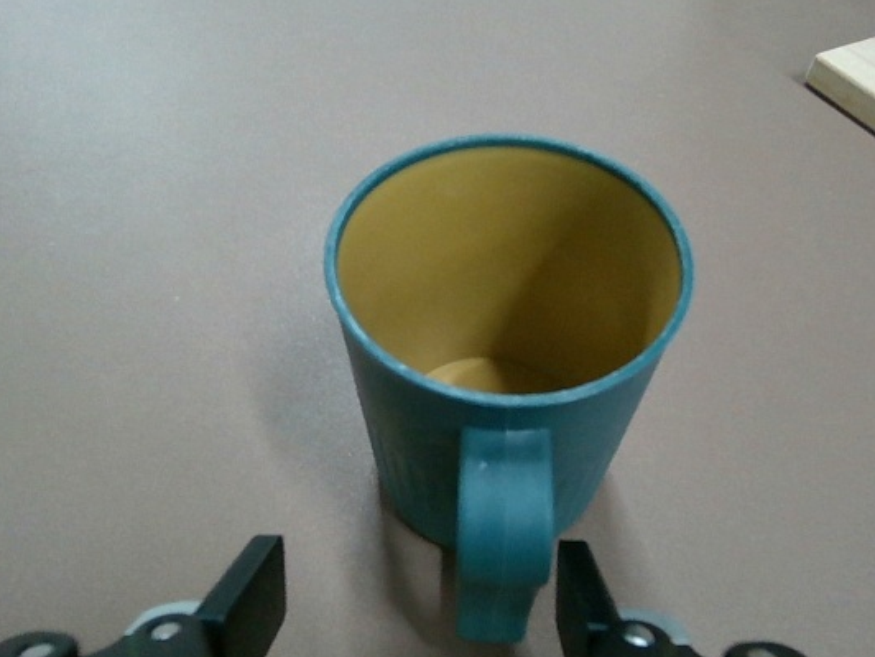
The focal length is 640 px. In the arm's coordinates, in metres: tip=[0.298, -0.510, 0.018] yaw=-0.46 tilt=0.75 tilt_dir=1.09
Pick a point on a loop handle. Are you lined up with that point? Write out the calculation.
Loop handle: at (504, 526)
Where the gripper would land, going straight down: (424, 616)
Offset right in the image: about 0.018 m
Offset up in the image: about -0.005 m (measured parallel to the ground, though from here the point appears above the landing spot)
Image right, in the arm's axes = (cos(yaw), sin(yaw)) = (cos(-0.46), sin(-0.46)) = (0.896, -0.444)
Image up, in the arm's axes = (-sin(yaw), cos(yaw)) = (0.444, 0.896)
Move = offset right * image right + offset up * image up = 0.018 * (0.896, -0.444) + (-0.005) * (0.444, 0.896) = (0.014, -0.012) m
New position = tip + move = (0.298, -0.510) + (0.014, -0.012) = (0.312, -0.522) m
Length of the move = sqrt(0.014^2 + (-0.012)^2) = 0.018 m
Lined up (within 0.02 m)? 0.018 < 0.02, so yes
